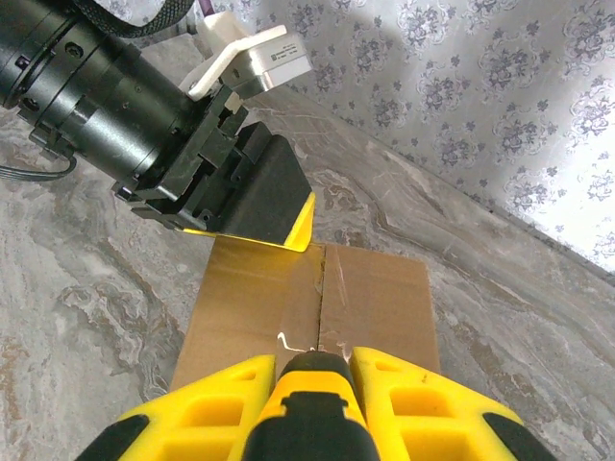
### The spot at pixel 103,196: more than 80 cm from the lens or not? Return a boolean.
False

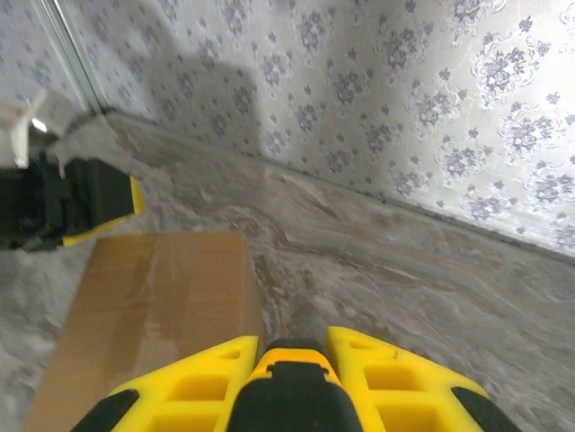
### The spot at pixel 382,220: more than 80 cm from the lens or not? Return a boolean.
False

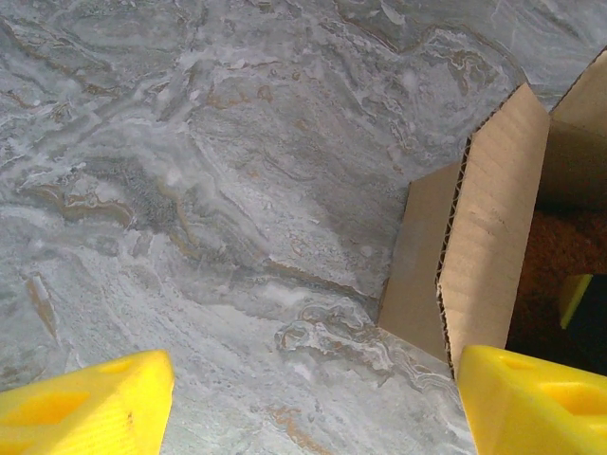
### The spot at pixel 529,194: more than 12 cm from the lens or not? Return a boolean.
True

